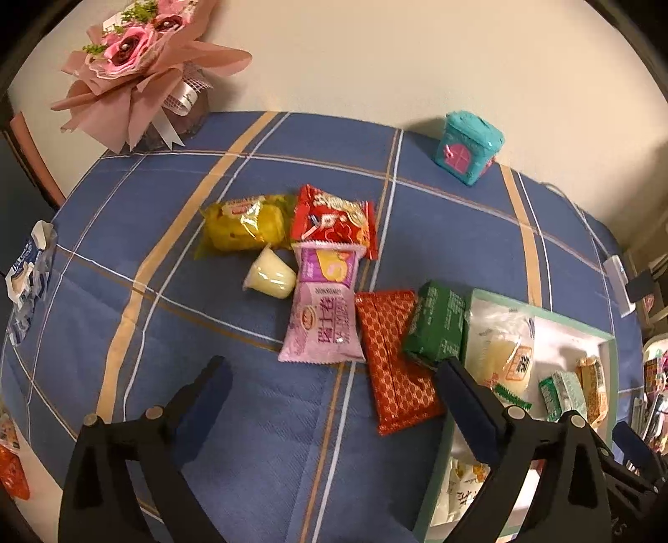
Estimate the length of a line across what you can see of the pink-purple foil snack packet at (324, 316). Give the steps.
Actual size ≈ 10.5 cm
Opposite edges: (321, 363), (329, 242)
Apparent size = √((329 − 321)² + (363 − 242)²) = 121 px
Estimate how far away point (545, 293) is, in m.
0.25
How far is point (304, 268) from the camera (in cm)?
20.8
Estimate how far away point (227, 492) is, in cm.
14.9
